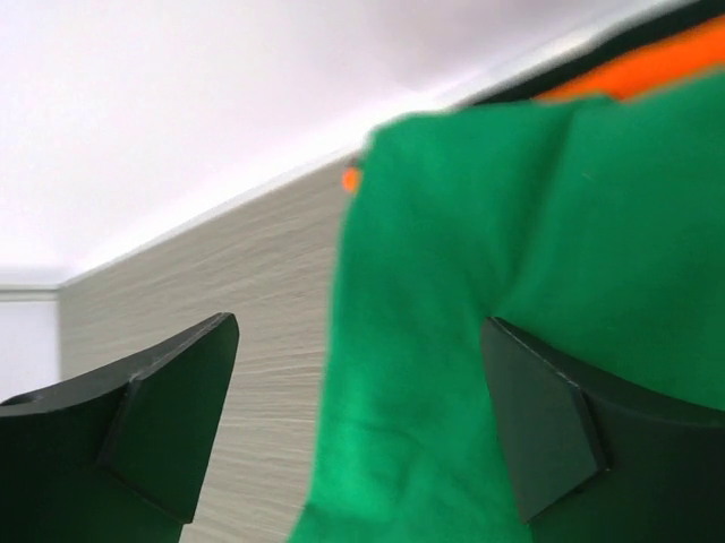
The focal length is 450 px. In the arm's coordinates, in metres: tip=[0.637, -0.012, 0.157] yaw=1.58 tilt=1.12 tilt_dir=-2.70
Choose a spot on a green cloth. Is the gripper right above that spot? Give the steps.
Green cloth: at (568, 221)
Where the gripper would land: (402, 323)
Gap right in the picture ~ 0.060 m
Gap up in the picture ~ 0.032 m
Picture right, in the arm's axes = (cos(yaw), sin(yaw)) = (cos(1.58), sin(1.58)) = (-0.009, 1.000)
Picture up, in the arm's axes = (-sin(yaw), cos(yaw)) = (-1.000, -0.009)
Move = gap right * picture right + gap up * picture up = 0.060 * (-0.009, 1.000) + 0.032 * (-1.000, -0.009) = (-0.033, 0.060) m
New position = tip + move = (0.637, -0.012) + (-0.033, 0.060) = (0.604, 0.048) m
Length of the move = sqrt((-0.033)**2 + 0.060**2) = 0.068 m
Lined up (within 0.02 m)? 0.068 >= 0.02, so no
